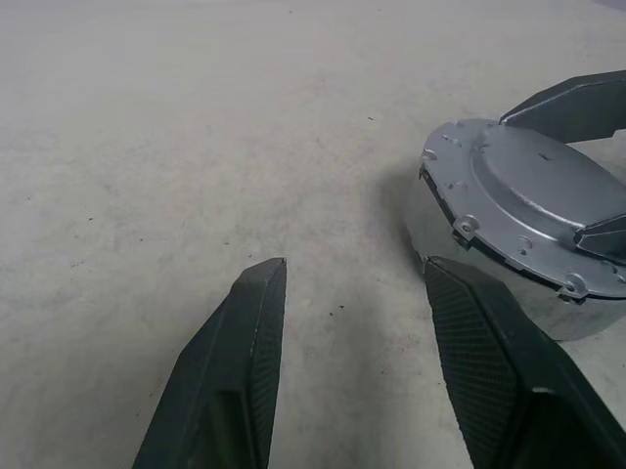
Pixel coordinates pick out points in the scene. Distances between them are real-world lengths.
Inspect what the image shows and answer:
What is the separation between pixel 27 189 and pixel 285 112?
12.0 cm

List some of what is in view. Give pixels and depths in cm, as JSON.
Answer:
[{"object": "motor housing", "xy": [459, 250], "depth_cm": 11.8}]

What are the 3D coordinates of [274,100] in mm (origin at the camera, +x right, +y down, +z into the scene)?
(-21, -74, 209)

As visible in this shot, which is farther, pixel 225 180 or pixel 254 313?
pixel 225 180

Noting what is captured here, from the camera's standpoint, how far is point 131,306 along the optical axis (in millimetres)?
121

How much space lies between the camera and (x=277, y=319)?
9.5 centimetres

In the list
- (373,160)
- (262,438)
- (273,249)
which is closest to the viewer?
(262,438)

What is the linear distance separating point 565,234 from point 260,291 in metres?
0.093

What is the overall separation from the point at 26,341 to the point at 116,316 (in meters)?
0.024

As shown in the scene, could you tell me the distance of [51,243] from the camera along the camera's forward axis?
5.25 inches

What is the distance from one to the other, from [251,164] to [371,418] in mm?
115

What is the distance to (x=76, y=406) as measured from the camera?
0.325 ft

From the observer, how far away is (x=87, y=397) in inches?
3.98

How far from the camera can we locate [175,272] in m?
0.131

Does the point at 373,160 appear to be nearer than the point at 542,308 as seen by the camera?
No

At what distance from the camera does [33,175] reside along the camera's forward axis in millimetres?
154

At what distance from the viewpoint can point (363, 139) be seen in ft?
0.646

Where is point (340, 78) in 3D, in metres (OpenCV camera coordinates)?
(0.017, -0.096, 0.233)
